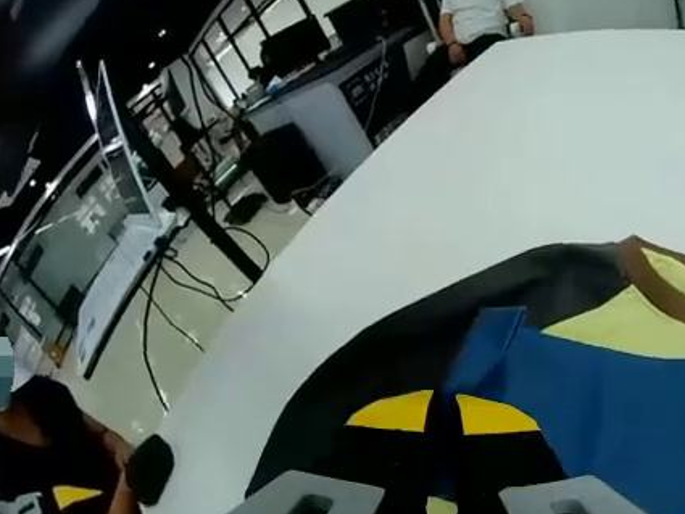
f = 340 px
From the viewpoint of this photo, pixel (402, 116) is 202.2 cm away.
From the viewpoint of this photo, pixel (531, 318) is 19.5 cm away.
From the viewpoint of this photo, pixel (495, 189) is 31.2 cm away.
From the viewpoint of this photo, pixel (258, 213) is 276.8 cm away.
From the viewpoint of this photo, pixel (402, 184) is 41.5 cm away.
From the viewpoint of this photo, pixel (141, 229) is 42.6 cm away.
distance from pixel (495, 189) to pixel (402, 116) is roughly 191.0 cm
